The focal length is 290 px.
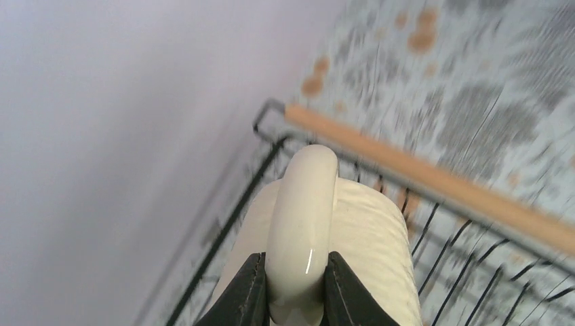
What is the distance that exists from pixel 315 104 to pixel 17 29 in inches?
14.53

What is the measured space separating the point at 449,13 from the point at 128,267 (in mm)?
597

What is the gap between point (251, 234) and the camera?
4.57 inches

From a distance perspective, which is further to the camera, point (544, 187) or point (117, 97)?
point (544, 187)

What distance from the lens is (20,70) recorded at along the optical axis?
0.229 metres

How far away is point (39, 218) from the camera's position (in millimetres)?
292

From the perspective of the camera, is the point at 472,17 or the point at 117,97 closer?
the point at 117,97

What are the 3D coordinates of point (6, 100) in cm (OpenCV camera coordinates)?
(-22.5, -4.9, 23.2)

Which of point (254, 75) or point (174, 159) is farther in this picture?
point (254, 75)

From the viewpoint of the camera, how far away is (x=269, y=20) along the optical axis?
0.406 metres

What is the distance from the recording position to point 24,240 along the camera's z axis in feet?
0.953

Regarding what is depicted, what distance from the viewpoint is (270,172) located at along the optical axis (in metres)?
0.494

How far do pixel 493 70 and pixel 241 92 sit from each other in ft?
1.131

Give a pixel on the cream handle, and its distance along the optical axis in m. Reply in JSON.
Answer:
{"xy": [302, 217], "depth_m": 0.085}

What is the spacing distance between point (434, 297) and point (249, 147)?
0.343 metres

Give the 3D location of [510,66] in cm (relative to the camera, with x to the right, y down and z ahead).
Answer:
(28.9, -12.5, 37.8)

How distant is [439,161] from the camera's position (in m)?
0.385

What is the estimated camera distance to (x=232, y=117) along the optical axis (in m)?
0.438
